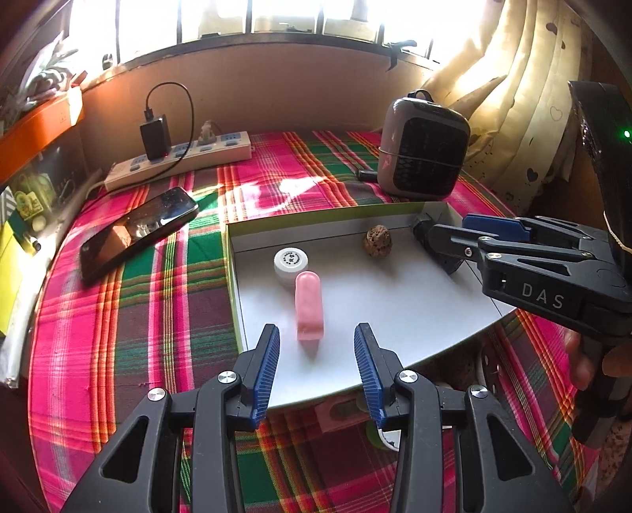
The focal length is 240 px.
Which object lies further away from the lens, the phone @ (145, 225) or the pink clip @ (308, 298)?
phone
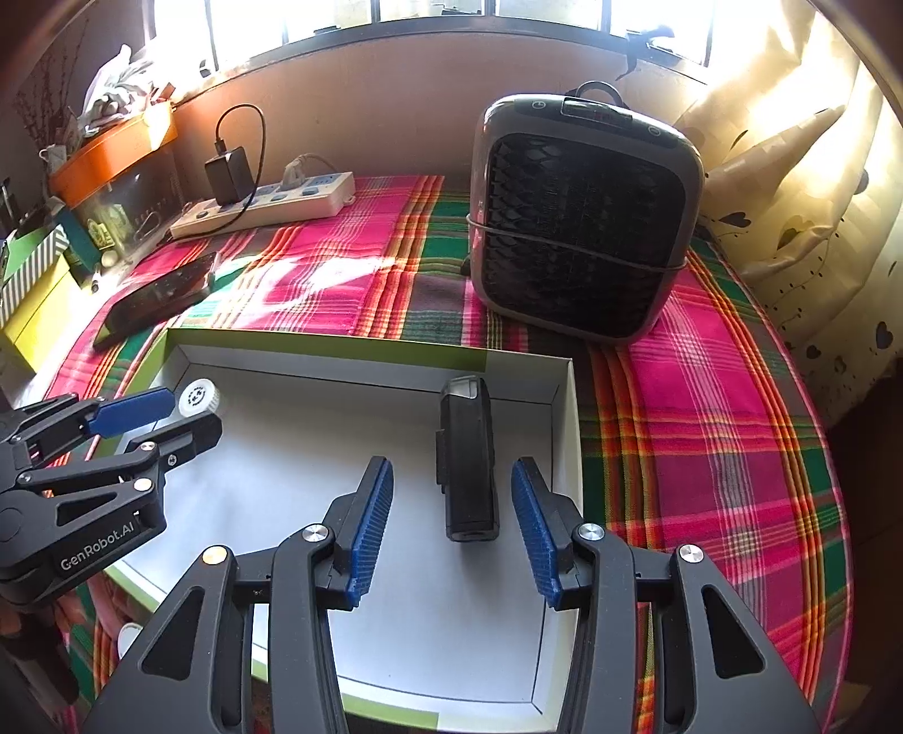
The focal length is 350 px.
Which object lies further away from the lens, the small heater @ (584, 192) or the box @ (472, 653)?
small heater
